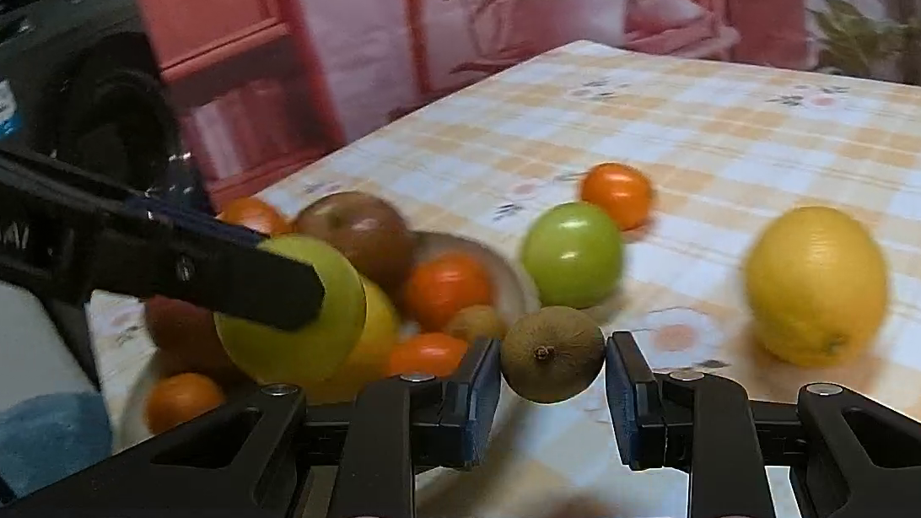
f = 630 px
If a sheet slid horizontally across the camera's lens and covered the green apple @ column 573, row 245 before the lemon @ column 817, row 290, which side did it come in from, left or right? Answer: left
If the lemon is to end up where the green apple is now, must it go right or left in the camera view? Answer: left
